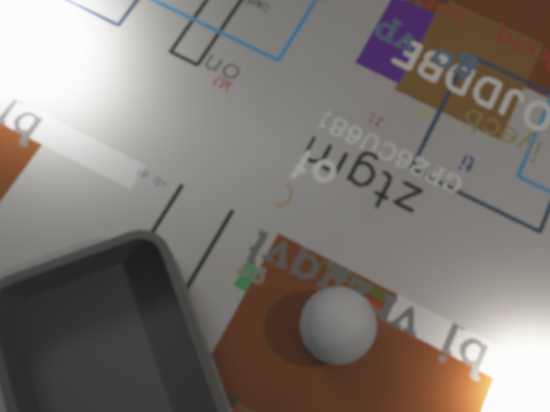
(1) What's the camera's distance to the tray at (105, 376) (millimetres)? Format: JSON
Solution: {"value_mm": 324}
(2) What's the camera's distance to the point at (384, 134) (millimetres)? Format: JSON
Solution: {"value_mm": 376}
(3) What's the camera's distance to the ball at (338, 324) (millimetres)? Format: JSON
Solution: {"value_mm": 298}
